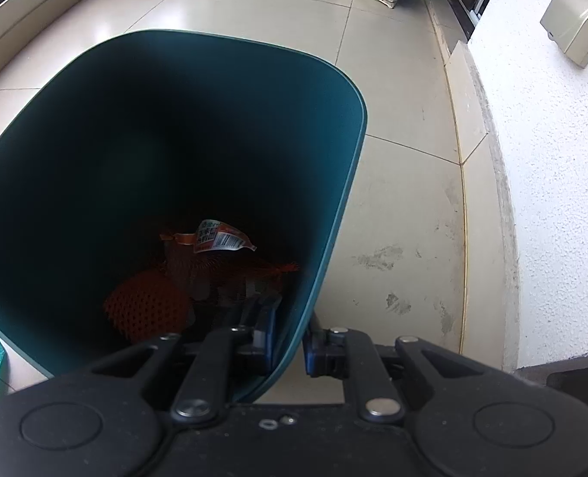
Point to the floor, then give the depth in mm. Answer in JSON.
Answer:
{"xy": [405, 205], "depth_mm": 487}

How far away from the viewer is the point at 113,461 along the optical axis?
36 millimetres

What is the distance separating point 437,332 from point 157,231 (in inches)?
14.99

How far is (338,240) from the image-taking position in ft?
1.474

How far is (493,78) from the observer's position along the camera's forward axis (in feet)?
1.553

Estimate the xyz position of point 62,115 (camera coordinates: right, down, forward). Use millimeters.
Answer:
(-162, -87, 169)

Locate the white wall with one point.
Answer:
(577, 205)

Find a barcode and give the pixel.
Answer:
[221,242]

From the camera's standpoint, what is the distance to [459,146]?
22.13 inches

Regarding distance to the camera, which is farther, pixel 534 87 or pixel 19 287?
pixel 534 87

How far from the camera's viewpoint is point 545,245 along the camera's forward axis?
0.974 feet

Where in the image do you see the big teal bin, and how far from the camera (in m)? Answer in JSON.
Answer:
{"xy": [158, 127], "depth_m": 0.236}

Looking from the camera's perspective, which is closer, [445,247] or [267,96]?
[267,96]

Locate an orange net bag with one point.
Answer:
(145, 306)

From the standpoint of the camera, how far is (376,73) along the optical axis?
0.638m

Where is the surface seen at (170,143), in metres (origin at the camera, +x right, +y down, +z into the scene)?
(-0.105, -0.081, 0.251)

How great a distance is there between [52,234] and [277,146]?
0.600 ft

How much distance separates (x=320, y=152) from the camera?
0.197m

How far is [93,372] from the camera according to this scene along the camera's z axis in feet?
0.201

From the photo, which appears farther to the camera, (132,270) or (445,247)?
(445,247)

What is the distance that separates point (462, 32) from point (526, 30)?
549mm

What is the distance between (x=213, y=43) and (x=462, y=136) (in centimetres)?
55.5
